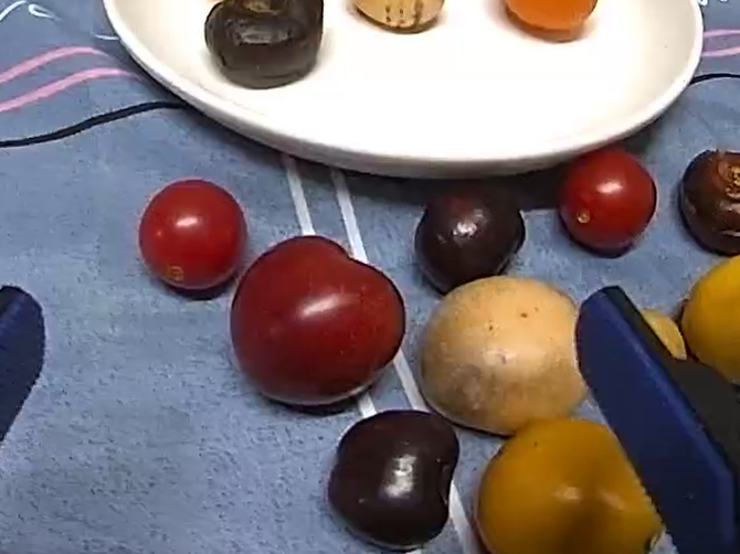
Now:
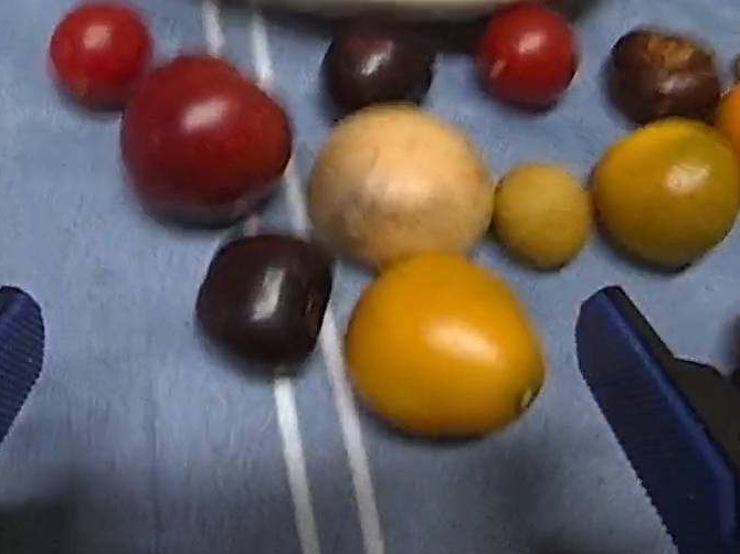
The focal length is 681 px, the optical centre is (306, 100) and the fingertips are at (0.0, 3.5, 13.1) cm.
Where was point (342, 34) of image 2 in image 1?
[435, 202]
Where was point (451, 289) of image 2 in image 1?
[575, 451]
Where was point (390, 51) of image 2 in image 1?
[484, 216]
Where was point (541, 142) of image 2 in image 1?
[627, 283]
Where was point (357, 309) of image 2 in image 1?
[486, 477]
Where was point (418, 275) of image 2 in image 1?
[544, 442]
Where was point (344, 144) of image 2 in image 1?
[456, 318]
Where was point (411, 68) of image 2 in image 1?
[504, 230]
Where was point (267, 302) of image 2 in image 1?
[402, 483]
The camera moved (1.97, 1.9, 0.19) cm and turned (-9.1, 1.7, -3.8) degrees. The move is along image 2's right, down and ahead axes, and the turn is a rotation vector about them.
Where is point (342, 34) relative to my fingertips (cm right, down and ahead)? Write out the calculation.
In image 1: (435, 202)
Lens distortion: small
Corrected for the turn = (435, 202) rotated by (9.1, -1.7, 3.8) degrees = (409, 100)
Parallax in x = 409 − 342 = 67 px
Pixels from centre = 409 − 306 = 103 px
Depth = (focal length × move right − pixels from centre × move ahead) ÷ parallax = (681 × 1.97 − 103 × 0.19) ÷ 67 = (1341.57 − 19.57) ÷ 67 = 1322 ÷ 67 = 19.7 cm
Right of the camera = (x − centre x) × depth ÷ focal length = (342 − 306) × 19.7 ÷ 681 = 1.0 cm
Down from the camera = (y − centre y) × depth ÷ focal length = (34 − 100) × 19.7 ÷ 681 = -1.9 cm
Offset = (right, down, depth) − fingertips = (1.0, -1.9, 19.7) − (0.0, 3.5, 13.1) = (1.0, -5.4, 6.6) cm
If I closed now, would that point be between the fingertips? no
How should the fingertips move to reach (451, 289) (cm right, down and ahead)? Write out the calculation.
In image 1: (575, 451)
Lens distortion: too large to triangulate
Depth ≈ 12.6 cm
Right of the camera ≈ 2.8 cm
Down from the camera ≈ 3.7 cm
Offset = (right, down, depth) − fingertips = (2.8, 3.7, 12.6) − (0.0, 3.5, 13.1) = (2.8, 0.2, -0.5) cm
If I closed now, would that point be between the fingertips? maybe
